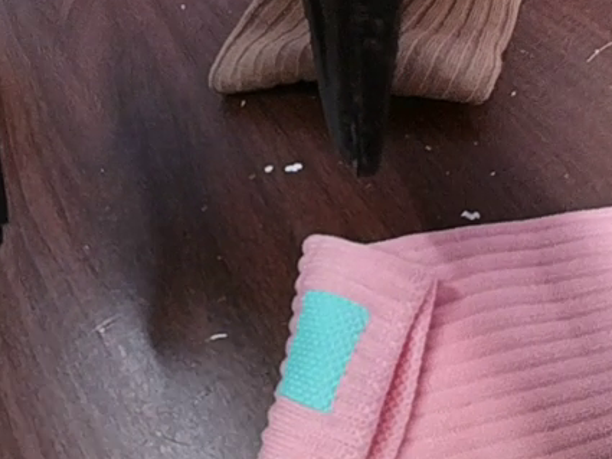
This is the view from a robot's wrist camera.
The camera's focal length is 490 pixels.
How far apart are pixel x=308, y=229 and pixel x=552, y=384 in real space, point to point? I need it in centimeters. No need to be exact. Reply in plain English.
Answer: roughly 7 cm
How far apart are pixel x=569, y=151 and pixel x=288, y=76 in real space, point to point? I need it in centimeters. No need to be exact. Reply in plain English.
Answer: roughly 9 cm
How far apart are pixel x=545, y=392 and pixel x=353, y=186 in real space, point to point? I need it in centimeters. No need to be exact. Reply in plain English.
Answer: roughly 7 cm
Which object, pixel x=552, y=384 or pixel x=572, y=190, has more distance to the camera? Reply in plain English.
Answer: I think pixel x=572, y=190.
